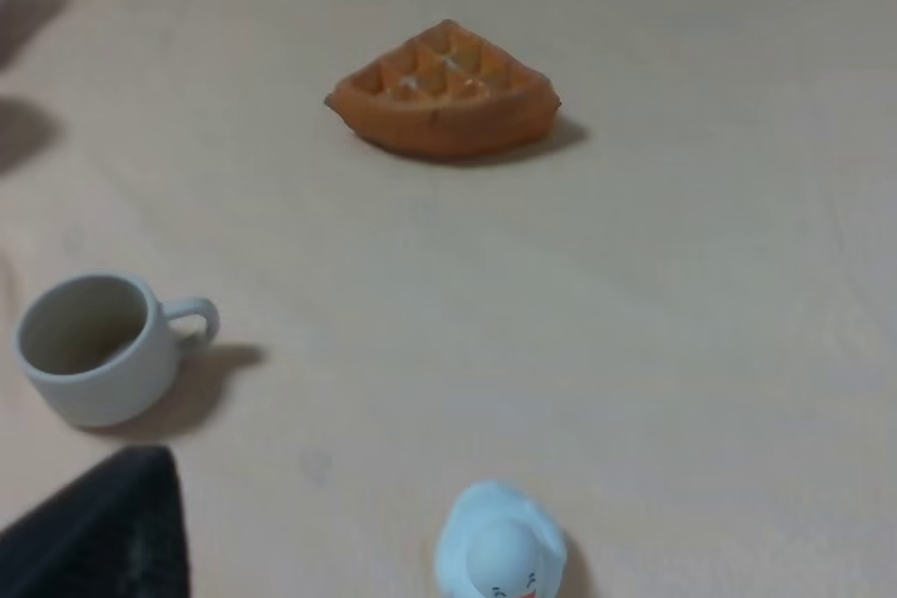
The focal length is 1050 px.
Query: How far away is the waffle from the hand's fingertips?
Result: 399 mm.
